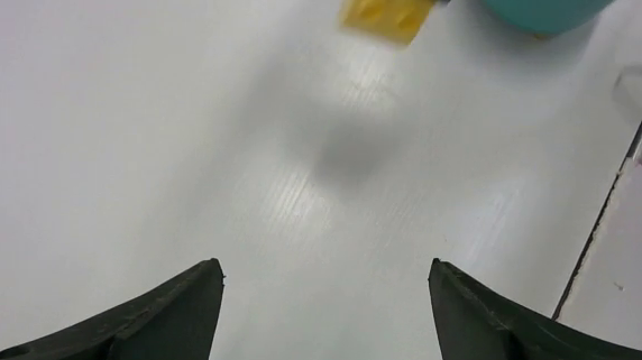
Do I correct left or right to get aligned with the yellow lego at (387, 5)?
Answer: Going by the photo, right.
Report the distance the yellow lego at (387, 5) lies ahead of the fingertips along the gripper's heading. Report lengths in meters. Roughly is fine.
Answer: 0.09 meters ahead.
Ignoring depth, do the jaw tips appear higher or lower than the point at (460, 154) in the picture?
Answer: In the picture, the jaw tips appear lower than the point at (460, 154).
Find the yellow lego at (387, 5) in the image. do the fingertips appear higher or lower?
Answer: In the image, the fingertips appear lower than the yellow lego at (387, 5).
